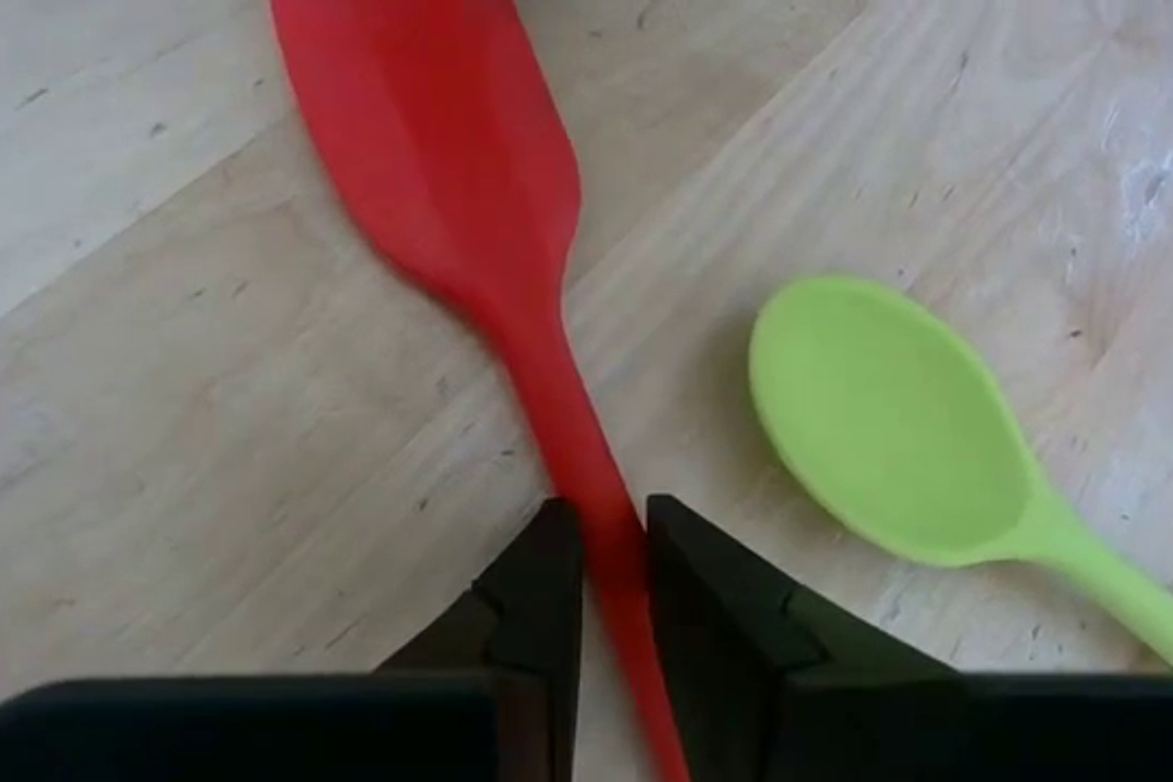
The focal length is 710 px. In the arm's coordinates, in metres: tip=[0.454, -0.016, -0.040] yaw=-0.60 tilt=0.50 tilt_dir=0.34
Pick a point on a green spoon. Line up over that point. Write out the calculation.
Green spoon: pixel (889, 424)
Spot straight below the gripper: (603, 520)
Offset right in the image ~ 0.045 m
Offset up in the image ~ 0.015 m
Image right, in the arm's axes = (cos(yaw), sin(yaw)) = (cos(-0.60), sin(-0.60)) = (0.825, -0.565)
Image up, in the arm's axes = (-sin(yaw), cos(yaw)) = (0.565, 0.825)
Move = offset right * image right + offset up * image up = 0.045 * (0.825, -0.565) + 0.015 * (0.565, 0.825) = (0.046, -0.013) m
Target = tip + move = (0.454, -0.016) + (0.046, -0.013) = (0.500, -0.029) m
Distance to move = sqrt(0.046**2 + (-0.013)**2) = 0.048 m
Lined up before the move (within 0.02 m)? 0.048 >= 0.02, so no
